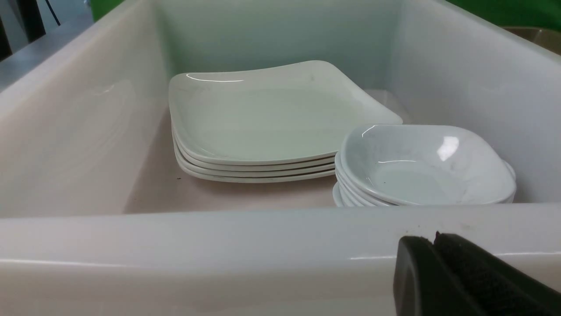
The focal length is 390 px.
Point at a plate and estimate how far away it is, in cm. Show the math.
Location: (273, 115)
Edge pixels: (173, 124), (380, 104)
Apparent span = sqrt((380 - 173)**2 + (124 - 104)**2) = 208 px
Physical span ~ 23.3 cm
Depth = focal length * physical span / apparent span = 390 * 23.3 / 208 = 43.7 cm
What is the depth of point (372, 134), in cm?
35.7
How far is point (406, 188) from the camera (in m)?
0.32
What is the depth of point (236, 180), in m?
0.37
